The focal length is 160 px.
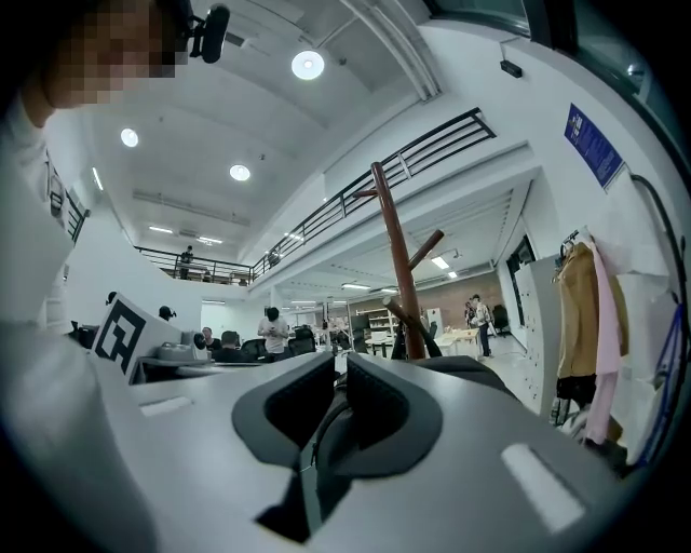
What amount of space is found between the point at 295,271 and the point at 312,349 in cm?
175.7

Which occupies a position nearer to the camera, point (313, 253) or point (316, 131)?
point (313, 253)

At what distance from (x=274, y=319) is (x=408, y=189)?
8.898 feet

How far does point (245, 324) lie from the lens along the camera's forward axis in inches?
246.66

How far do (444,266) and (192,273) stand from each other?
27.934 feet

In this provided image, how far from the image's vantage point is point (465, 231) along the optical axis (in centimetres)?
278.5

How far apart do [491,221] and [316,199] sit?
460.2 cm

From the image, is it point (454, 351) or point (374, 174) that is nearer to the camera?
point (374, 174)

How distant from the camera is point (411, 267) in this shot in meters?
0.313

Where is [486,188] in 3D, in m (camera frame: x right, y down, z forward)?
(1.490, -0.897, 1.274)

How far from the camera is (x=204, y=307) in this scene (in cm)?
535.8

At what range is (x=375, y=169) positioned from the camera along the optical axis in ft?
1.280

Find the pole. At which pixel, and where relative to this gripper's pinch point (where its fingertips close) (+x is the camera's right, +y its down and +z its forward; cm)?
[396, 259], offset (11.4, -8.2, 21.8)

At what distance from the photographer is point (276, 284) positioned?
424.0 centimetres

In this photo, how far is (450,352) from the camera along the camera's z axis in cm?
309.9

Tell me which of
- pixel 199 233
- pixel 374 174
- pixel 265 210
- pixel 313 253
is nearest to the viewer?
pixel 374 174

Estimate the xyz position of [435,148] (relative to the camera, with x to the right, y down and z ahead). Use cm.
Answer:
(131.8, -181.3, 183.4)

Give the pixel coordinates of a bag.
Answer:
[323,427]

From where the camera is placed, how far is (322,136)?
12.007ft
